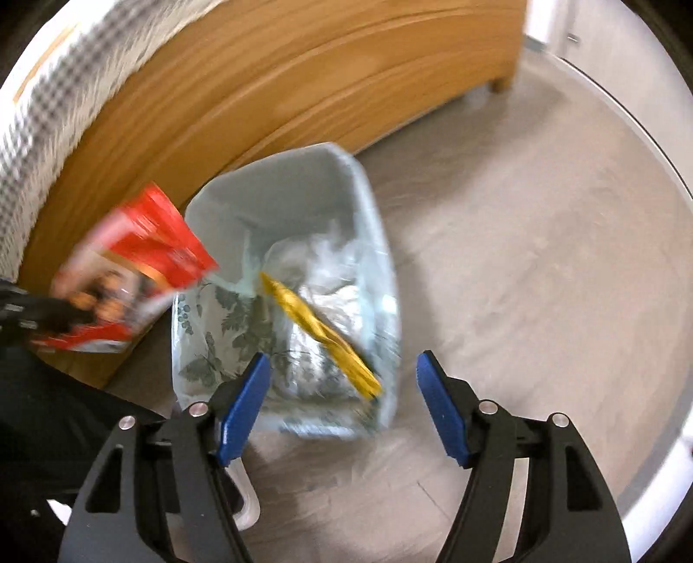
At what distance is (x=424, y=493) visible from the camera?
29.4 cm

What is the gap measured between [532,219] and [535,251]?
0.195ft

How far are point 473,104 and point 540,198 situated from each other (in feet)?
0.885

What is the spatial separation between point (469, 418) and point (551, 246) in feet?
1.440

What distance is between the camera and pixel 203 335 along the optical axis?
9.84 inches

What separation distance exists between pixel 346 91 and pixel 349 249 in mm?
210

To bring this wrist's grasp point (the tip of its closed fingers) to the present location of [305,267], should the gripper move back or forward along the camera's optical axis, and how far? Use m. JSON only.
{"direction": "forward", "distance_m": 0.204}

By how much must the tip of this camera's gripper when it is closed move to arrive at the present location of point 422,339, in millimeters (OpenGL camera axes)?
(108, -35, -225)

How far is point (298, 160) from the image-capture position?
251 millimetres

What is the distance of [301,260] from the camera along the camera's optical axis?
336 millimetres

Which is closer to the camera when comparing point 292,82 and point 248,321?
point 292,82

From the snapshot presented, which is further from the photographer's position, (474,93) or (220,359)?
(474,93)

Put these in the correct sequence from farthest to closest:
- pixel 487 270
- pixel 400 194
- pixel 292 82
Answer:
pixel 400 194, pixel 487 270, pixel 292 82

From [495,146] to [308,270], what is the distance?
0.433m

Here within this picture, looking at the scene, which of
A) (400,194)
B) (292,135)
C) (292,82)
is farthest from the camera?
(400,194)

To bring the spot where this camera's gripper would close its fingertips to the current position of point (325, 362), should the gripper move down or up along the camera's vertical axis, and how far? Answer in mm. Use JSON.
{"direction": "down", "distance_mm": 52}

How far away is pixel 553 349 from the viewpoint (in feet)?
1.011

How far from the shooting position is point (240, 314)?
1.013 feet

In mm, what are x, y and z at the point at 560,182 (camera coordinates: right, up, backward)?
(428, 208, -367)

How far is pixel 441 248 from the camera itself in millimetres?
380

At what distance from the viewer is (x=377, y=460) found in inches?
12.73

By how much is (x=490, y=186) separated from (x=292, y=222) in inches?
13.30

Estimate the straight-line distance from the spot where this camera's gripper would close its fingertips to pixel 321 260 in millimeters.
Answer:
219

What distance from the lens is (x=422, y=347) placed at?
352mm

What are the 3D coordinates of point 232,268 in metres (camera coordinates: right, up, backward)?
(-0.137, 0.024, -0.309)

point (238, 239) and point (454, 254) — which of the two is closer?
point (238, 239)

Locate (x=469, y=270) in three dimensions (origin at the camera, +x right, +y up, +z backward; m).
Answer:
(0.186, 0.025, -0.364)
